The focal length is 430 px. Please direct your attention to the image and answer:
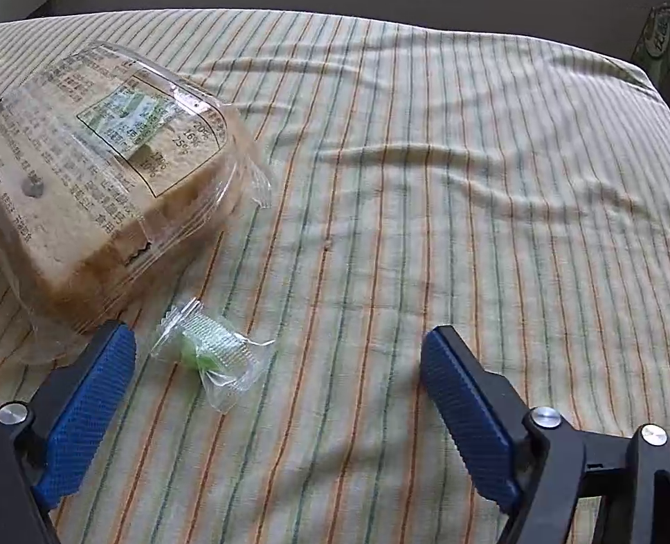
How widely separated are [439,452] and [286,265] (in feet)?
0.250

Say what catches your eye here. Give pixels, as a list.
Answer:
- small clear-wrapped green sweet (210, 345)

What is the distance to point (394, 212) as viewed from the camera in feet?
0.514

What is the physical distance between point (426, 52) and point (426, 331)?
0.174m

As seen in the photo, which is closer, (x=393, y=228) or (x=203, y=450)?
(x=203, y=450)

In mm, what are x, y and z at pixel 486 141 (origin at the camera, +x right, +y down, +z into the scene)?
(72, -58, 185)

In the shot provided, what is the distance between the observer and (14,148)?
0.368ft

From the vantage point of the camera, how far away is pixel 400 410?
0.116m

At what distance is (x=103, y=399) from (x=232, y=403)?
0.037 metres

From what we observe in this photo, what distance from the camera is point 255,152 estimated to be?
16.7cm

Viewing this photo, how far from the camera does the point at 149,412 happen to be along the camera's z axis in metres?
0.107

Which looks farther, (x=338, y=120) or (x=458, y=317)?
(x=338, y=120)

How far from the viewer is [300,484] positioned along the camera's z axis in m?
0.102

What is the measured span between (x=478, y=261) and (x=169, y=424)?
11.4 cm

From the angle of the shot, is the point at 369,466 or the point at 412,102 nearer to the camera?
the point at 369,466

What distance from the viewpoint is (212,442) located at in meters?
0.105

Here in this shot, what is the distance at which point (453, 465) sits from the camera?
10.8 cm

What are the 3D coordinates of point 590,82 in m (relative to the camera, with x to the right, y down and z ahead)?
(0.177, -0.117, 0.227)
